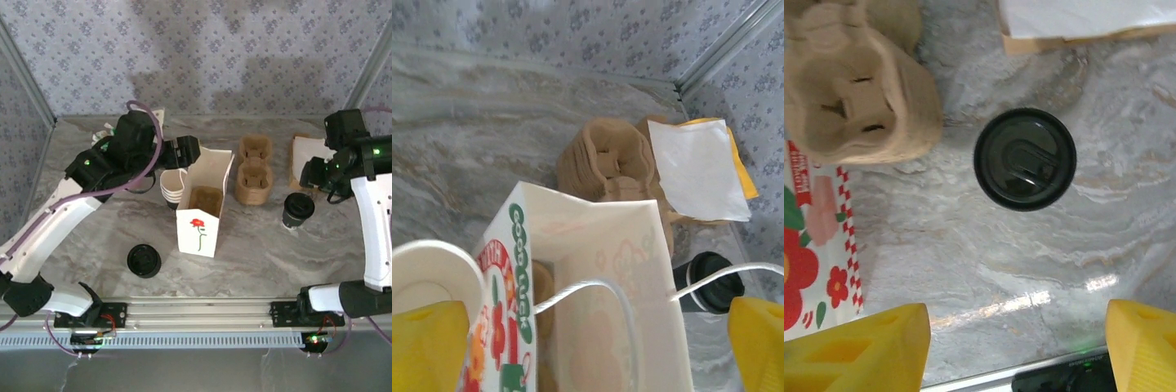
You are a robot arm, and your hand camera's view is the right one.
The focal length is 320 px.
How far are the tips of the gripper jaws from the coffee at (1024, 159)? 18.1 cm
